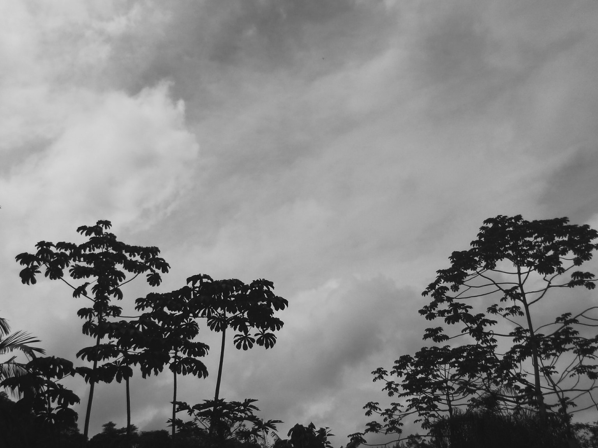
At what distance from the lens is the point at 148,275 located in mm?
14002

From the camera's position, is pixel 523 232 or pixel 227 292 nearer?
pixel 227 292

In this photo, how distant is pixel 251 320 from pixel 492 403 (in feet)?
16.1

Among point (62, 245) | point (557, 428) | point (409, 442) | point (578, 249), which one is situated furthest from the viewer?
point (578, 249)

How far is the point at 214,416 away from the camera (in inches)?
378

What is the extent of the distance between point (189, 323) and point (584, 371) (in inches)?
580

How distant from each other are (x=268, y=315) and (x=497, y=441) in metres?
4.84

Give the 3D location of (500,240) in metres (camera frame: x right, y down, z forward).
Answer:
(7.61, 0.62, 19.87)

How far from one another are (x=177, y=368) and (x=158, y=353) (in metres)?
0.65

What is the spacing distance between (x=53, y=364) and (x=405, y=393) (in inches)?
553

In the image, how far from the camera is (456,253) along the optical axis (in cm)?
2045

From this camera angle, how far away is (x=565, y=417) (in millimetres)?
10807

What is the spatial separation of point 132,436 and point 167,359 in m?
2.87

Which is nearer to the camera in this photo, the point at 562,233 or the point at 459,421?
the point at 459,421

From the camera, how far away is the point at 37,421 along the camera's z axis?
1003cm

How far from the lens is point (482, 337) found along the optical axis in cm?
1934

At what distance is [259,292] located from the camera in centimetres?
1105

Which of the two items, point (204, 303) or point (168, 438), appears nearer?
point (204, 303)

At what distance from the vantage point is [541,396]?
17.7m

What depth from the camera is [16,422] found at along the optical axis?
10.9 metres

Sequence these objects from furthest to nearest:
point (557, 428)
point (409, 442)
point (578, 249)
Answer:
point (578, 249) > point (409, 442) > point (557, 428)

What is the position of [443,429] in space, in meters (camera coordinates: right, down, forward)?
(2.46, 3.50, 8.88)

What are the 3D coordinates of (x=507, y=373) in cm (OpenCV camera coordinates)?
(736, 533, 1866)
